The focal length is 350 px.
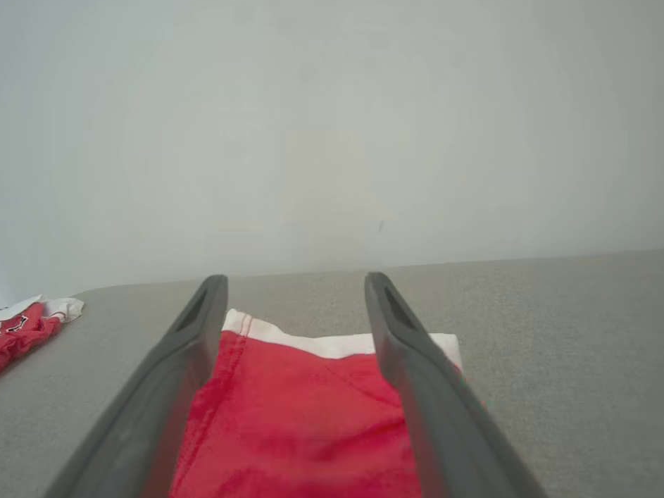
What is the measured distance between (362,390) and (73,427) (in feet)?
0.841

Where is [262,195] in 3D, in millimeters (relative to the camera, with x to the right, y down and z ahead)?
(-121, -94, 596)

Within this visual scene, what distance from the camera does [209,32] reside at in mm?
516

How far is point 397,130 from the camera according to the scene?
505mm

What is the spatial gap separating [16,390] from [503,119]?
66.1 centimetres

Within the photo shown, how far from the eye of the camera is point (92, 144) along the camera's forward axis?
643 millimetres

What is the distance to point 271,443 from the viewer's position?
165mm

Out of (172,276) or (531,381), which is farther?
(172,276)

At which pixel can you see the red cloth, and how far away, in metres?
[294, 417], 0.174 metres

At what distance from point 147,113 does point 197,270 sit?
302 mm

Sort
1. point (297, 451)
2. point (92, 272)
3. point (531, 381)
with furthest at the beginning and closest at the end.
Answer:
point (92, 272) > point (531, 381) > point (297, 451)

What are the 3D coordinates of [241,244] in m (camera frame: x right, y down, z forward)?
(-0.171, -0.009, 0.644)

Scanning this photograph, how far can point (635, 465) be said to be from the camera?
166 mm

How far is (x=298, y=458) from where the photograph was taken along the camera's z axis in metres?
0.158

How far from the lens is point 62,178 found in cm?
69.6

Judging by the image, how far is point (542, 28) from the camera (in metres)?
0.422

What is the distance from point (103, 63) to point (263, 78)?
0.994 ft
